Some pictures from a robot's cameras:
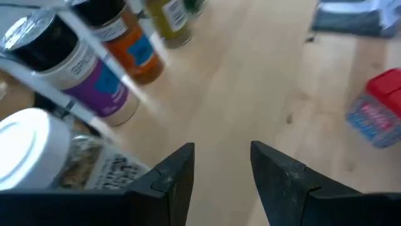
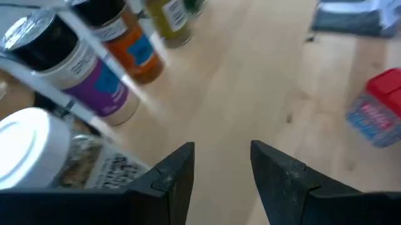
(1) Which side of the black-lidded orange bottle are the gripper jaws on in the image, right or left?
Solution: Right
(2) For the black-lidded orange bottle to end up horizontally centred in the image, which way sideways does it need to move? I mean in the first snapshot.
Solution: Right
